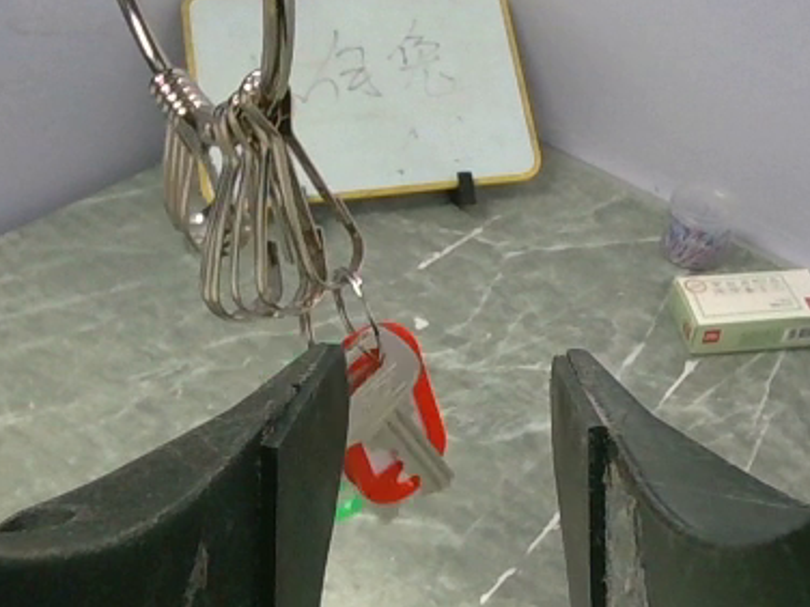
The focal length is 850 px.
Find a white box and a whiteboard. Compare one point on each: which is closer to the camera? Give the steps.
White box: at (770, 308), depth ≈ 63.9 cm
Whiteboard: at (410, 93), depth ≈ 77.0 cm
Comparison: 63.9 < 77.0
Closer: white box
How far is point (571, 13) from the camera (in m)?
0.792
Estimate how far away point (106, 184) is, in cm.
78.7
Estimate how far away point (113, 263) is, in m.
0.681
